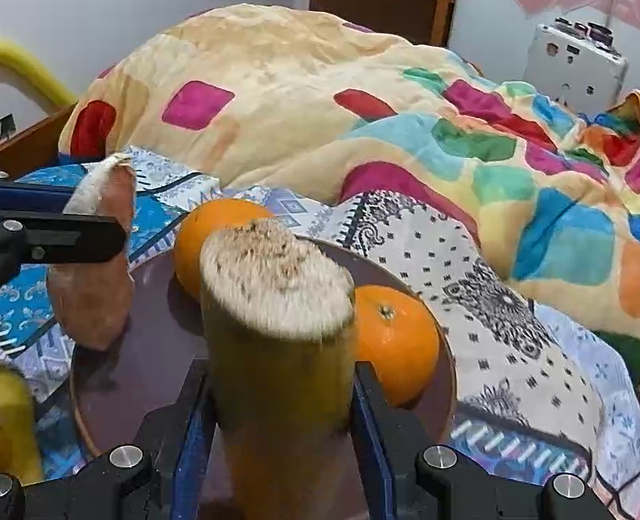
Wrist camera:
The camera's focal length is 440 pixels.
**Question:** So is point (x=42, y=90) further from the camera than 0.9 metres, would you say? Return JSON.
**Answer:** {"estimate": true}

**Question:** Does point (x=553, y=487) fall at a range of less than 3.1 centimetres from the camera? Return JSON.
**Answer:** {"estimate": false}

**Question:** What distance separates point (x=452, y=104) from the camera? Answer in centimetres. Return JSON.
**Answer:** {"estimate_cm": 76.5}

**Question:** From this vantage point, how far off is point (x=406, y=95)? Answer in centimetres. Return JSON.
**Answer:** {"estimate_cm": 68.4}

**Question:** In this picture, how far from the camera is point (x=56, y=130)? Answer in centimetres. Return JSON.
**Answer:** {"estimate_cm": 65.8}

